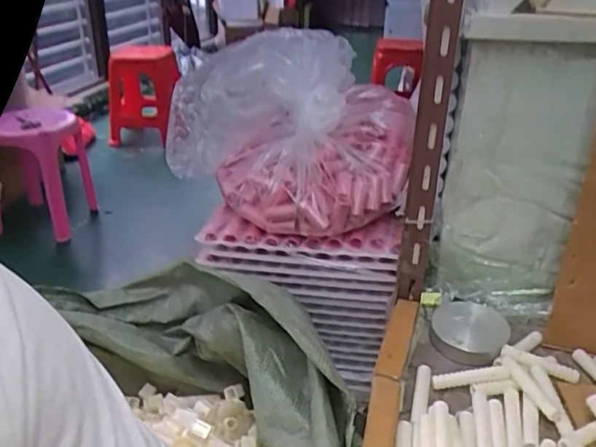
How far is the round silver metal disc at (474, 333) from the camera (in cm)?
66.3
